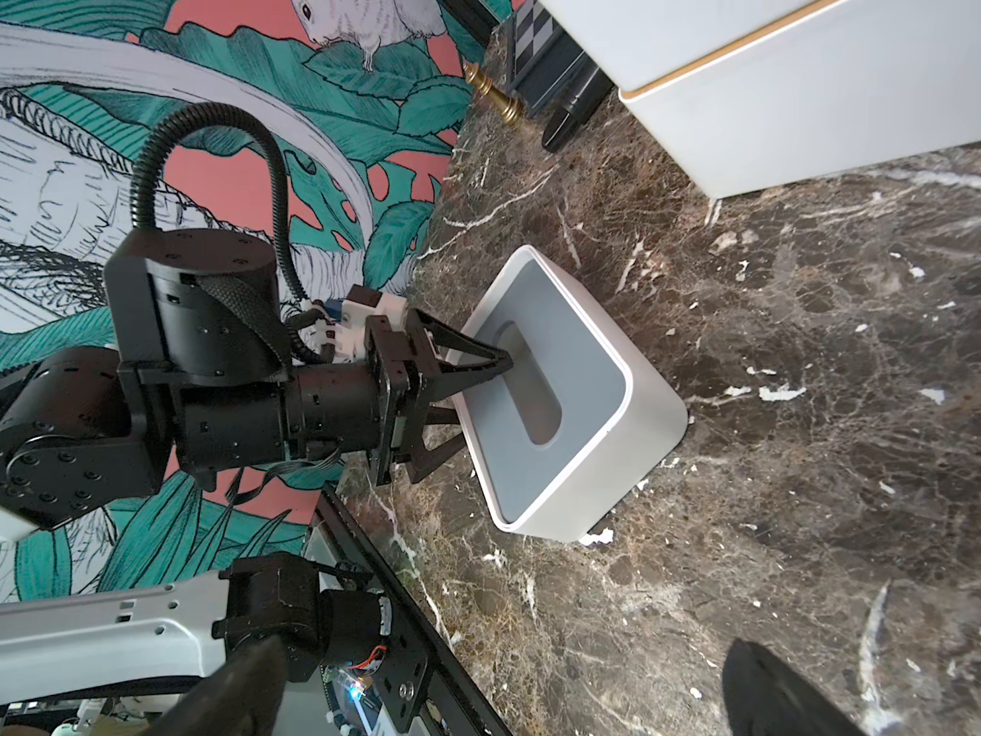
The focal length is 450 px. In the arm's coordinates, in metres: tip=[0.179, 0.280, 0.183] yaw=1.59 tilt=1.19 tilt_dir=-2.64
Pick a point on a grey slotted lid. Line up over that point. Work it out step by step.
Grey slotted lid: at (564, 407)
Spot straight below the gripper: (800, 672)
Gap right in the image ≈ -0.067 m
Gap up in the image ≈ 0.126 m
Image right, in the arm's axes = (cos(yaw), sin(yaw)) = (cos(1.59), sin(1.59)) = (-0.019, 1.000)
Image up, in the arm's axes = (-sin(yaw), cos(yaw)) = (-1.000, -0.019)
Move = gap right × image right + gap up × image up = -0.067 × (-0.019, 1.000) + 0.126 × (-1.000, -0.019) = (-0.125, -0.069) m
Target = tip + move = (0.179, 0.280) + (-0.125, -0.069) = (0.054, 0.211) m
Distance to move = √((-0.125)² + (-0.069)²) = 0.143 m
Lined up already (within 0.02 m)? 0.143 ≥ 0.02, so no
